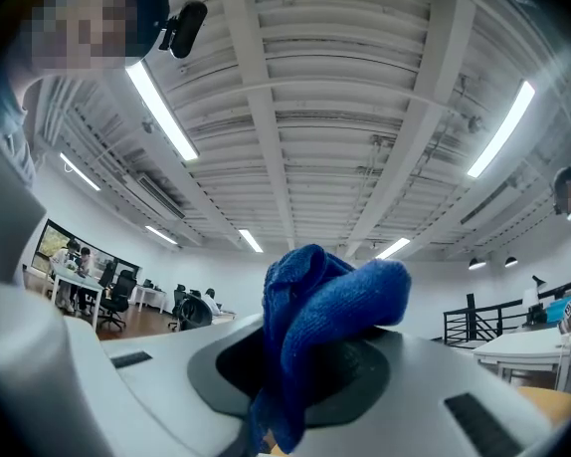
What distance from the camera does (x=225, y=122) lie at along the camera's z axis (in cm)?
153.0

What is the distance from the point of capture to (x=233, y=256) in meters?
4.116

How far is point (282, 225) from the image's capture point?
3.417 metres

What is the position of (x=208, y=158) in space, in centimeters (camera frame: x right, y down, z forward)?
(-115.1, -104.3, 202.6)

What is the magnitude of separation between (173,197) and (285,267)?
3829 mm

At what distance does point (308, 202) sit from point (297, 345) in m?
2.583

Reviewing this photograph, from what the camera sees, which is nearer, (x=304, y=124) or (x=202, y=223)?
(x=304, y=124)

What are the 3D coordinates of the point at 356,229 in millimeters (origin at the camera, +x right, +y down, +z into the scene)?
(1433, 11, 2846)

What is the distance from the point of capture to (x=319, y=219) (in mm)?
2962

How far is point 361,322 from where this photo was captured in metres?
0.062

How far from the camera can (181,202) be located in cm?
304.7

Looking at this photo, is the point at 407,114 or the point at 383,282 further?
the point at 407,114

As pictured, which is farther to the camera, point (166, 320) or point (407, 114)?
point (166, 320)

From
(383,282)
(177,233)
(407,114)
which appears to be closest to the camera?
(383,282)

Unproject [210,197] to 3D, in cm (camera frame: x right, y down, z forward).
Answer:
(-150.4, -62.5, 284.3)

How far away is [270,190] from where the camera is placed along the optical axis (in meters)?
2.473

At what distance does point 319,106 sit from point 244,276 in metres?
3.850

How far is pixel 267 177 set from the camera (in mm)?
2239

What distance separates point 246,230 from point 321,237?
186.3 cm

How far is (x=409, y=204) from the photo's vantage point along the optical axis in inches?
83.85

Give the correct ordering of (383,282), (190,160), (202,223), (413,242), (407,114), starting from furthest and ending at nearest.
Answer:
(202,223) → (413,242) → (190,160) → (407,114) → (383,282)

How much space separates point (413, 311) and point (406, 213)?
7.738 ft

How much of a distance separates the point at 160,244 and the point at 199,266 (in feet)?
6.874
